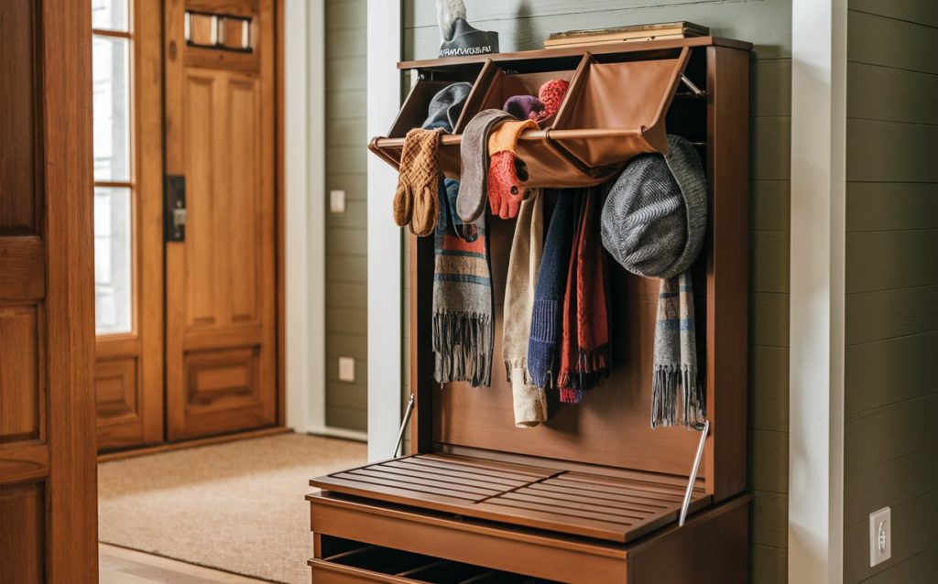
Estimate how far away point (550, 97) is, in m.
2.582
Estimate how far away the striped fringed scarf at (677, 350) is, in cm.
247.5
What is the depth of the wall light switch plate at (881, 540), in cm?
275.2
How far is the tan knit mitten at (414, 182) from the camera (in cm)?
253.7
